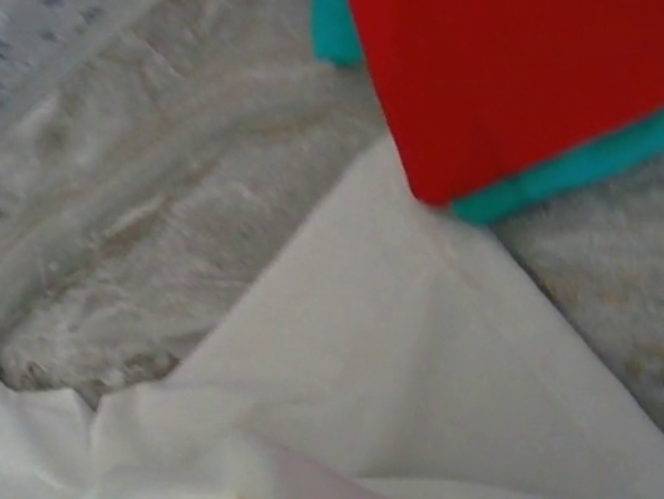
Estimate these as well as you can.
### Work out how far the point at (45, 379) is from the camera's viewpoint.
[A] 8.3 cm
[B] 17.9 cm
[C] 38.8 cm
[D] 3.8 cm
C

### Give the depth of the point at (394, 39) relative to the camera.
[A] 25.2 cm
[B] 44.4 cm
A

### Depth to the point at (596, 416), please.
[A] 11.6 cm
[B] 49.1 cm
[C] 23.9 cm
C

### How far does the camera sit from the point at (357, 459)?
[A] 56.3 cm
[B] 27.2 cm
B

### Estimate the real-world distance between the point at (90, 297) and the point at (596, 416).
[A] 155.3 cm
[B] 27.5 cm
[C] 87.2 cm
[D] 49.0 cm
B

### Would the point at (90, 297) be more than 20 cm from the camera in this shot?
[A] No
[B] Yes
B

